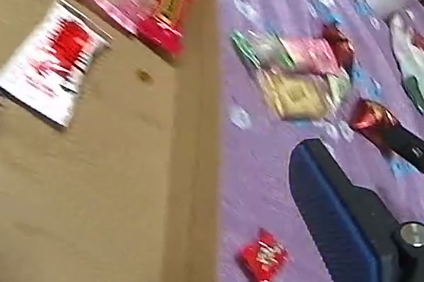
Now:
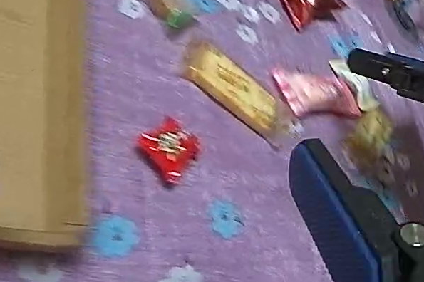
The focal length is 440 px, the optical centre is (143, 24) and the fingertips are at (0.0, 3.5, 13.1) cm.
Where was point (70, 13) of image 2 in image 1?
[198, 123]
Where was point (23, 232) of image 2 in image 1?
out of view
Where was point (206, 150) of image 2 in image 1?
[287, 261]
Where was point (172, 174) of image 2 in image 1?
out of view
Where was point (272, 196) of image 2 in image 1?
out of view
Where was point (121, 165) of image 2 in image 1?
[222, 270]
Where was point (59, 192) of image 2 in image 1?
out of view
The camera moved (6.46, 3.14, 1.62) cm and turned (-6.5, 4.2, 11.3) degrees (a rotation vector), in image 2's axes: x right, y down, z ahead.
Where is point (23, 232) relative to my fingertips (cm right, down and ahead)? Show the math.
Match in image 1: out of view, so can't triangulate
Depth ≈ 14.1 cm
Right of the camera ≈ -4.3 cm
Down from the camera ≈ 7.5 cm
From the fingertips = (right, down, depth) - fingertips = (-4.3, 7.5, 14.1) - (0.0, 3.5, 13.1) = (-4.3, 4.0, 1.0) cm
Would the fingertips close on that exact spot? no
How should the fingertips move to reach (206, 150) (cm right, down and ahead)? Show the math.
Match in image 1: (287, 261)
Lens distortion: too large to triangulate
Depth ≈ 25.6 cm
Right of the camera ≈ 3.8 cm
Down from the camera ≈ 7.6 cm
From the fingertips = (right, down, depth) - fingertips = (3.8, 7.6, 25.6) - (0.0, 3.5, 13.1) = (3.8, 4.1, 12.5) cm
Would the fingertips close on that exact spot? no
